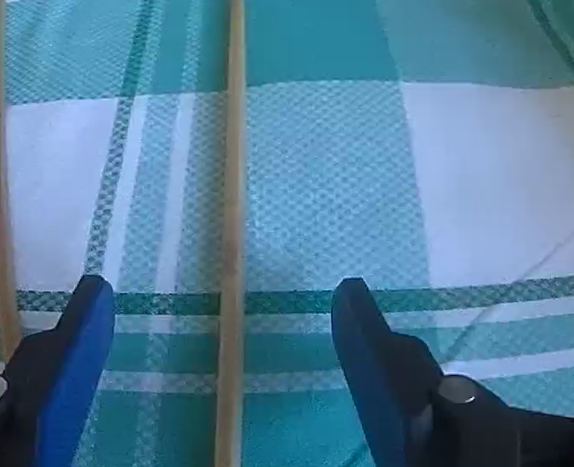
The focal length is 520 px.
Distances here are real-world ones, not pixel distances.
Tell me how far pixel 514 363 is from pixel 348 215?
67mm

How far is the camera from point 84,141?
0.170 metres

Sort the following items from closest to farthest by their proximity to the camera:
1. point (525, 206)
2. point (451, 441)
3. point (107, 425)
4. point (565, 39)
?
point (451, 441)
point (107, 425)
point (525, 206)
point (565, 39)

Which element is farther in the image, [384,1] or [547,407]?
[384,1]

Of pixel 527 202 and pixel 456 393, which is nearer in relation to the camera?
pixel 456 393

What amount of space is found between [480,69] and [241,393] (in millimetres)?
145

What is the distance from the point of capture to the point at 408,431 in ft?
0.249

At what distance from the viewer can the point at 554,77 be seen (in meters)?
0.184

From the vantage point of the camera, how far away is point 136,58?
190mm

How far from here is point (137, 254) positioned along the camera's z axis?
0.495 ft

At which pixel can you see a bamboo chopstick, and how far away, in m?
(231,240), 0.154 m

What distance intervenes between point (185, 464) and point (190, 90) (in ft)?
0.412

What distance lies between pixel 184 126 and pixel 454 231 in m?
0.095

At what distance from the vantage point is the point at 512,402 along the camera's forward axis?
0.129 m

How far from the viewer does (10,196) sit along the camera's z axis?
0.519 ft

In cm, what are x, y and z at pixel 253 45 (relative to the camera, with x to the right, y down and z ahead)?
(-1.2, -7.2, 19.2)

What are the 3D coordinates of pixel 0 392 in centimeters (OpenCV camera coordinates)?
(-4.4, 2.7, 7.2)

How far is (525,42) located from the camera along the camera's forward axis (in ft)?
0.636
